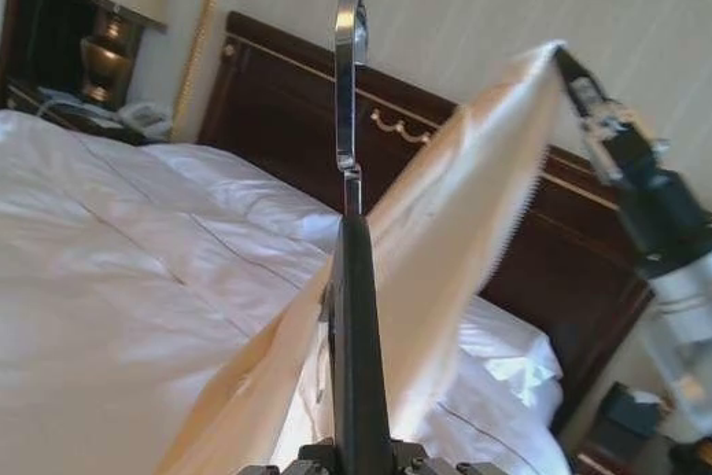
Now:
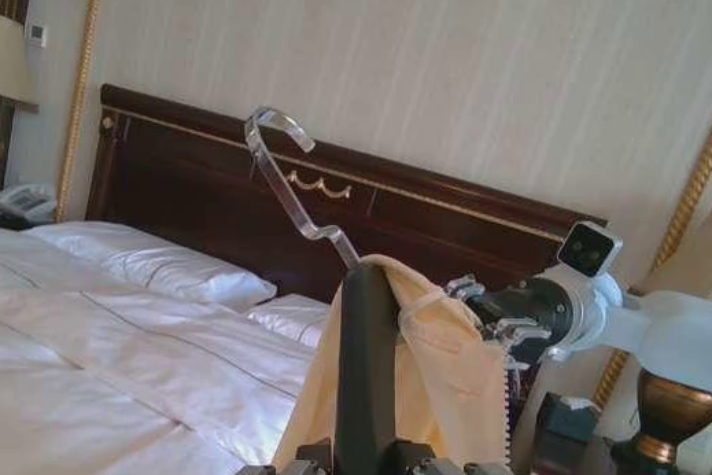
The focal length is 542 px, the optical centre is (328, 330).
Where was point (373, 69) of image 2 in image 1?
[501, 24]
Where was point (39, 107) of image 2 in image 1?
[167, 28]
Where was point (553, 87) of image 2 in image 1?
[694, 63]
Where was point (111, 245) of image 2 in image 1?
[218, 171]
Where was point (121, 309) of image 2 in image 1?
[222, 235]
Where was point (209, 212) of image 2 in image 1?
[312, 151]
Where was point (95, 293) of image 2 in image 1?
[201, 216]
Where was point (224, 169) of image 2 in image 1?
[333, 110]
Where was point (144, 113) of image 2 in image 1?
[265, 44]
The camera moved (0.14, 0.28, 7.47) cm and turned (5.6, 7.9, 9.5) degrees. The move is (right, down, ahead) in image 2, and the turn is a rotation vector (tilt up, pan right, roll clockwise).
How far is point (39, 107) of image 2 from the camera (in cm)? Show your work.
Match in image 1: (167, 28)
Lens distortion: small
With the camera's turn undone = (167, 28) rotated by (-5.6, -7.9, -9.5) degrees = (47, 116)
Disparity in y = 116 - 107 = 9 px, too small to triangulate
Depth by eye: about 239.9 cm
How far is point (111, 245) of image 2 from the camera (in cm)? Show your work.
Match in image 1: (218, 171)
Lens distortion: small
With the camera's turn undone = (218, 171) rotated by (-5.6, -7.9, -9.5) degrees = (120, 248)
Disparity in x = 120 - 111 = 9 px, too small to triangulate
Depth by eye: about 186.5 cm
